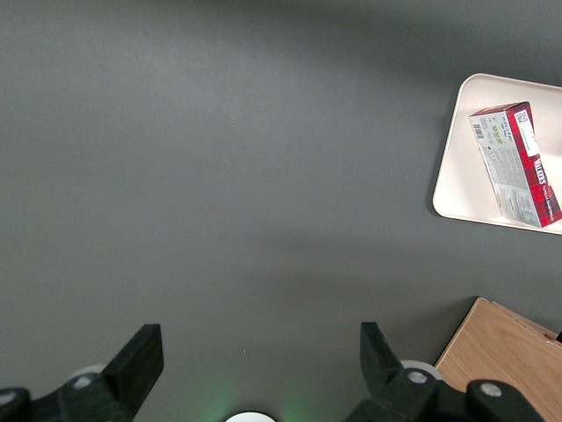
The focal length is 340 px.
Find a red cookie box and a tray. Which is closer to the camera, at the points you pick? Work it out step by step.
Red cookie box: at (516, 163), depth ≈ 56.0 cm
Tray: at (458, 167), depth ≈ 64.6 cm
Comparison: 56.0 < 64.6
Closer: red cookie box
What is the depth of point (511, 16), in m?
0.59
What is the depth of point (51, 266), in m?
0.67
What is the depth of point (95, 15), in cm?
57.9
